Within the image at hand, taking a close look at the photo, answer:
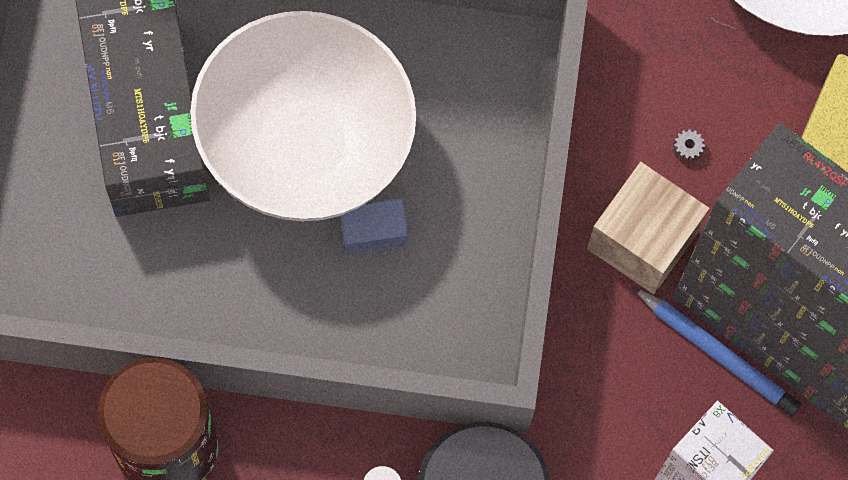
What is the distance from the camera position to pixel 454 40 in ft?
5.617

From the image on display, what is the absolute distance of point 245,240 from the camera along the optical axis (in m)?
1.670

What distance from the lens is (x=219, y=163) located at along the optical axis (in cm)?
162.7

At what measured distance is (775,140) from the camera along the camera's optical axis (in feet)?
4.811

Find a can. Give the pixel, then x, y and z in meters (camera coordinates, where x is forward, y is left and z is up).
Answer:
[158, 422], at (1.514, 0.160, -0.110)

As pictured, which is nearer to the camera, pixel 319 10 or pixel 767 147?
pixel 767 147

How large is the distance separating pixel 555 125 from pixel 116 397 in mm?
335

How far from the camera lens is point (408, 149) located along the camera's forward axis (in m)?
1.611

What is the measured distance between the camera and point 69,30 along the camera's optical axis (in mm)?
1708

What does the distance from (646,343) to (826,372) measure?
0.443 feet

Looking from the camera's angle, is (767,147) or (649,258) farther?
(649,258)

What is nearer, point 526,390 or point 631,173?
point 526,390

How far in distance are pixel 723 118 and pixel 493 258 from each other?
18.6cm

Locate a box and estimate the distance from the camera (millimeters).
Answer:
(141, 104), 1621 millimeters

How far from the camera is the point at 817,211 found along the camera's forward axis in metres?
1.455

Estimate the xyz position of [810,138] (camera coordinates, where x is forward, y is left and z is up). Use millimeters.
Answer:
(1659, -255, 67)

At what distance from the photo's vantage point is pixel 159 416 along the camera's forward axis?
4.970ft

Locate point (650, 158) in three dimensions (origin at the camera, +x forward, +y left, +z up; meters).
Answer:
(1.695, -0.153, 0.055)

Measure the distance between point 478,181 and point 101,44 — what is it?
26.6 cm
